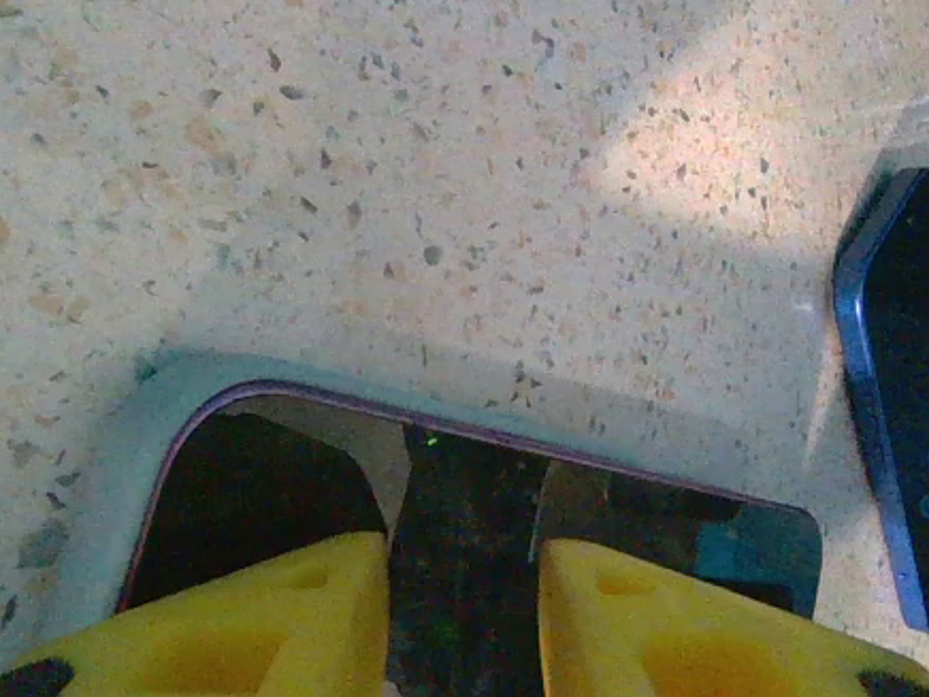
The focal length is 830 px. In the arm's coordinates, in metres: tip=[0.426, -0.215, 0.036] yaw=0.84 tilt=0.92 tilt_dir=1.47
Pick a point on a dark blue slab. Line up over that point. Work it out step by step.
Dark blue slab: at (919, 384)
Where the gripper would land: (384, 557)
Error right in the image ≈ 0.215 m
Error up in the image ≈ 0.003 m
Image right, in the arm's axes = (cos(yaw), sin(yaw)) = (cos(0.84), sin(0.84)) = (0.667, 0.745)
Image up, in the arm's axes = (-sin(yaw), cos(yaw)) = (-0.745, 0.667)
Move = error right × image right + error up × image up = 0.215 × (0.667, 0.745) + 0.003 × (-0.745, 0.667) = (0.141, 0.162) m
Target = tip + move = (0.426, -0.215) + (0.141, 0.162) = (0.567, -0.053) m
Length of the move = √(0.141² + 0.162²) = 0.215 m
Lined up already (within 0.02 m)? 0.215 ≥ 0.02, so no
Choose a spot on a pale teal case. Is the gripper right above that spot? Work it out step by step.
Pale teal case: at (118, 482)
Where the gripper would land: (384, 557)
Error right in the image ≈ -0.030 m
Error up in the image ≈ 0.013 m
Image right, in the arm's axes = (cos(yaw), sin(yaw)) = (cos(0.84), sin(0.84)) = (0.667, 0.745)
Image up, in the arm's axes = (-sin(yaw), cos(yaw)) = (-0.745, 0.667)
Move = error right × image right + error up × image up = -0.030 × (0.667, 0.745) + 0.013 × (-0.745, 0.667) = (-0.030, -0.014) m
Target = tip + move = (0.426, -0.215) + (-0.030, -0.014) = (0.396, -0.229) m
Length of the move = √((-0.030)² + (-0.014)²) = 0.033 m
Lined up (within 0.02 m)? 0.033 ≥ 0.02, so no
